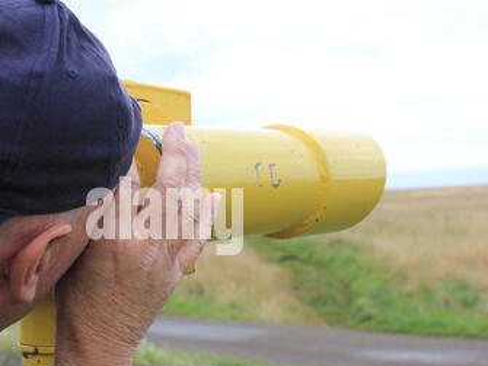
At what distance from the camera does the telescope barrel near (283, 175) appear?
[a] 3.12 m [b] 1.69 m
[b] 1.69 m
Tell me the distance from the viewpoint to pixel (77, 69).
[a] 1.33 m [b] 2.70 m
[a] 1.33 m
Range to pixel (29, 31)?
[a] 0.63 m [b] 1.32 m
[b] 1.32 m
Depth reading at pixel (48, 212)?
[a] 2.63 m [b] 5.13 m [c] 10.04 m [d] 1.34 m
[d] 1.34 m
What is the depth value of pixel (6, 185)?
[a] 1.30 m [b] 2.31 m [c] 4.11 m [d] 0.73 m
[a] 1.30 m
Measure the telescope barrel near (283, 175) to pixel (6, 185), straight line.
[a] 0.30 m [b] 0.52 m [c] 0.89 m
[b] 0.52 m
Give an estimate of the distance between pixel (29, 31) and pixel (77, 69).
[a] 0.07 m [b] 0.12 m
[a] 0.07 m
